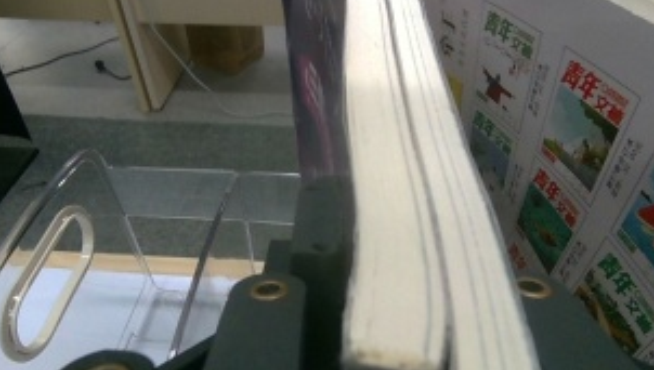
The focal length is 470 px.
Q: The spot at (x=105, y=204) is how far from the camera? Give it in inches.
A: 10.8 inches
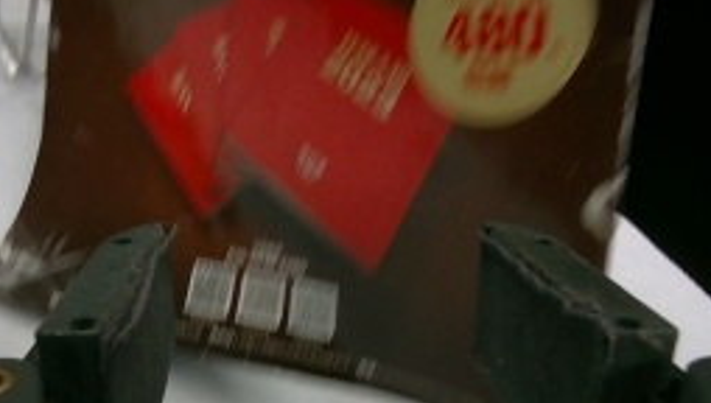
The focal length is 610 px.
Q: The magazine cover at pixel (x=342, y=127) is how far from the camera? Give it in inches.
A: 6.8 inches
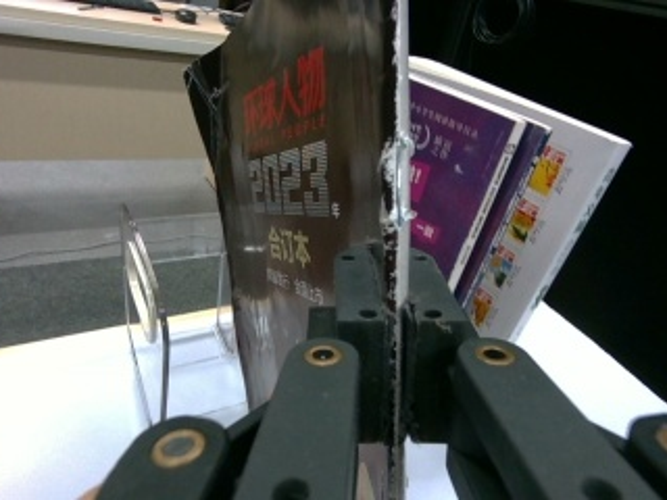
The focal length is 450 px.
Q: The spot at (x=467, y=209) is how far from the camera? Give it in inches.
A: 9.5 inches
